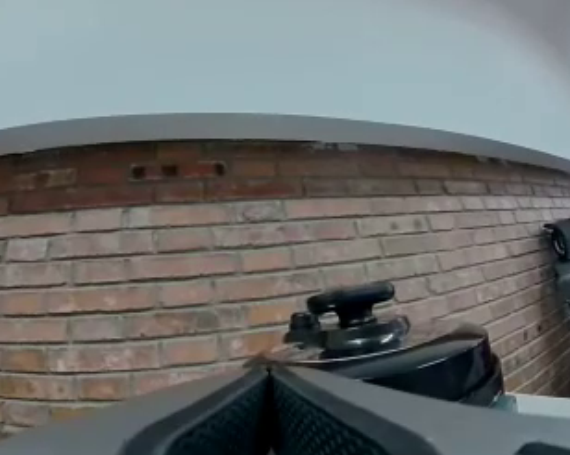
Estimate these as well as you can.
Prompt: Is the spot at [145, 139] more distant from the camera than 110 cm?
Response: no

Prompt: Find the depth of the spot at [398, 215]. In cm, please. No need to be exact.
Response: ~75 cm

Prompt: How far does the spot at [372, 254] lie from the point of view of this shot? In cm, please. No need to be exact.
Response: ~69 cm

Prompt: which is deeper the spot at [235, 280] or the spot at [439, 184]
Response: the spot at [439, 184]

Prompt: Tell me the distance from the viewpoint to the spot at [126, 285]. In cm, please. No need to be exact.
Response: ~52 cm

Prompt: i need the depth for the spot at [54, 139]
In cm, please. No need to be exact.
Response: ~50 cm

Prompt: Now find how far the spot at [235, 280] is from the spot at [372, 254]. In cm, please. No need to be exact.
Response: ~34 cm

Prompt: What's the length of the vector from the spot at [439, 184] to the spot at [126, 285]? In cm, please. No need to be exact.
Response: ~91 cm

